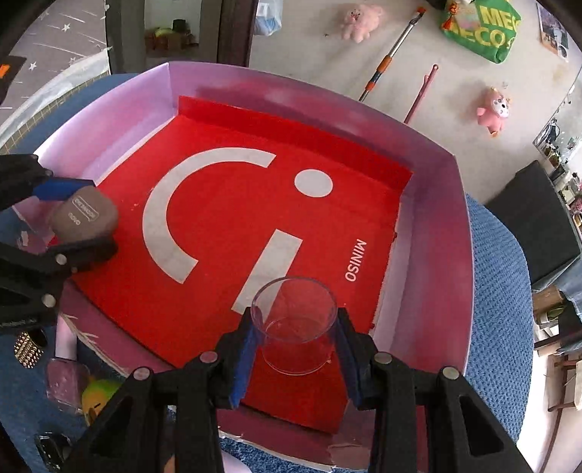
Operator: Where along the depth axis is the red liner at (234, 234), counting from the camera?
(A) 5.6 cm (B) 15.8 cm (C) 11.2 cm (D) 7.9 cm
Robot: B
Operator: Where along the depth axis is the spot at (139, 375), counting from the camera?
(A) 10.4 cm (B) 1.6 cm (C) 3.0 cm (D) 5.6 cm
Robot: D
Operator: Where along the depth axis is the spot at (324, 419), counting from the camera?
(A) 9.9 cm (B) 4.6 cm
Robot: A
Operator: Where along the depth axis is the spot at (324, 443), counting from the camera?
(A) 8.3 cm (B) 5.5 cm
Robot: A
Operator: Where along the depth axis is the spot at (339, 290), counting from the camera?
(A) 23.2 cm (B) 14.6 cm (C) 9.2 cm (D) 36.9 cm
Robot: B
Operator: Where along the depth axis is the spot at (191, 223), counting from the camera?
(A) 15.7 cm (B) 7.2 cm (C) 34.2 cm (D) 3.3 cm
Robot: A
